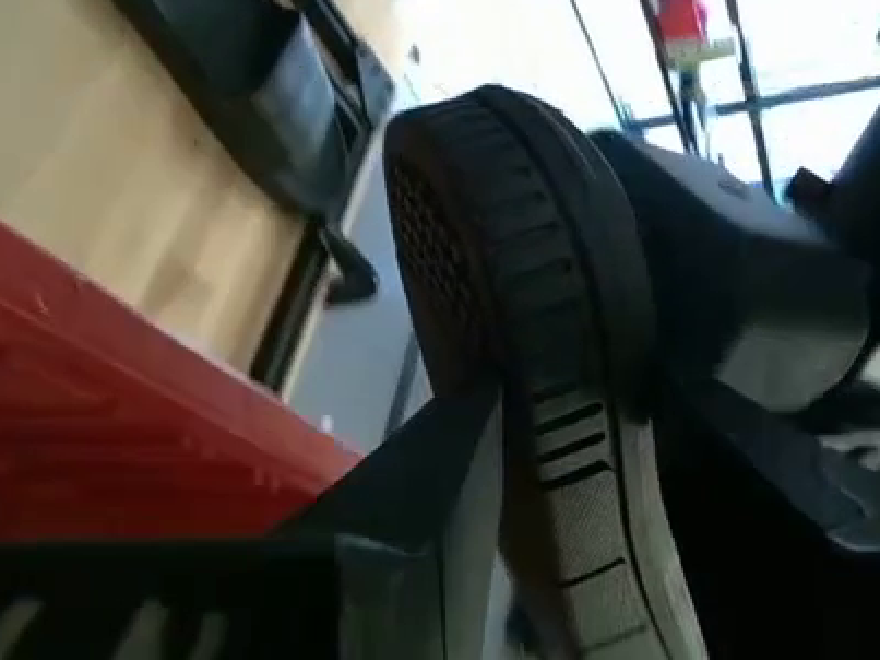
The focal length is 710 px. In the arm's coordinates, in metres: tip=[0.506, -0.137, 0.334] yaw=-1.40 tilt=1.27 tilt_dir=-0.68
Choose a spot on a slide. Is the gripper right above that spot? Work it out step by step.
Slide: at (562, 453)
Where the gripper would land: (587, 389)
Gap right in the image ≈ -0.005 m
Gap up in the image ≈ -0.009 m
Image right, in the arm's axes = (cos(yaw), sin(yaw)) = (cos(-1.40), sin(-1.40)) = (0.170, -0.985)
Image up, in the arm's axes = (-sin(yaw), cos(yaw)) = (0.985, 0.170)
Move = gap right × image right + gap up × image up = -0.005 × (0.170, -0.985) + (-0.009) × (0.985, 0.170) = (-0.010, 0.003) m
Goal = tip + move = (0.506, -0.137) + (-0.010, 0.003) = (0.496, -0.134) m
Length of the move = √((-0.010)² + 0.003²) = 0.010 m
Lined up (within 0.02 m)? 0.010 < 0.02, so yes
